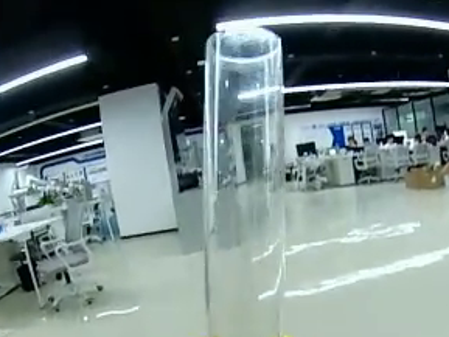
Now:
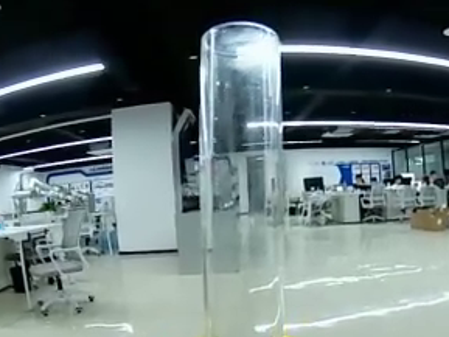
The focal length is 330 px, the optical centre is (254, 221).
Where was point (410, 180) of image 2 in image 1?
[403, 139]
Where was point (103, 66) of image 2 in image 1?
[86, 56]
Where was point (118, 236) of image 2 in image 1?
[118, 221]
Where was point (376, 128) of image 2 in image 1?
[364, 89]
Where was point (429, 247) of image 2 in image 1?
[424, 206]
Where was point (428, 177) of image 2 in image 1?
[420, 135]
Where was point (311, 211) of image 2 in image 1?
[306, 177]
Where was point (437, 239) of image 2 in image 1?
[432, 198]
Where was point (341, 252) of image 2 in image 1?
[337, 216]
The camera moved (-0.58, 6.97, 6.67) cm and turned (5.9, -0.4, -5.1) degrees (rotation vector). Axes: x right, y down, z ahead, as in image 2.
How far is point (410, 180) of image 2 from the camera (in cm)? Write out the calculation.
Same point in image 1: (403, 139)
Lens distortion: too large to triangulate
Estimated depth ≈ 519.6 cm
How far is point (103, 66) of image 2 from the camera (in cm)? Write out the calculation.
Same point in image 1: (86, 56)
Lens distortion: too large to triangulate
Estimated depth ≈ 330.1 cm
